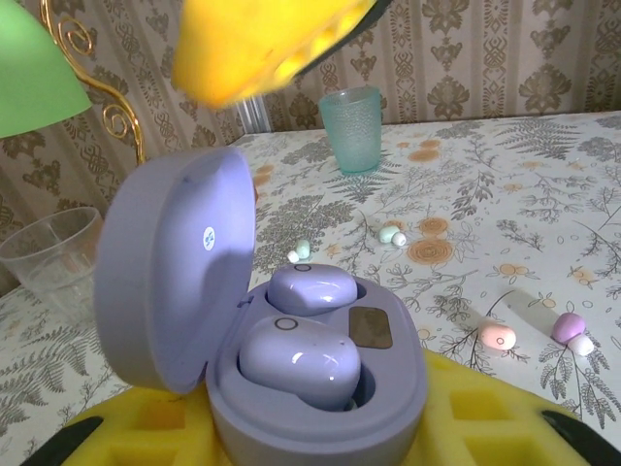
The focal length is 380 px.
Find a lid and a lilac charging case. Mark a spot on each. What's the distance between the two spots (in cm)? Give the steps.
Lid: at (176, 249), depth ≈ 7.2 cm
Lilac charging case: at (176, 306), depth ≈ 6.9 cm
Gap across the image ≈ 1.0 cm
Depth gap = 7.2 - 6.9 = 0.3 cm
Total distance = √(gap across the image² + depth gap²) = √(1.0² + 0.3²) = 1.0 cm
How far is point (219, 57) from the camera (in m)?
0.104
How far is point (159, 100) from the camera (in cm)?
62.4
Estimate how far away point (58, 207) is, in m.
0.495
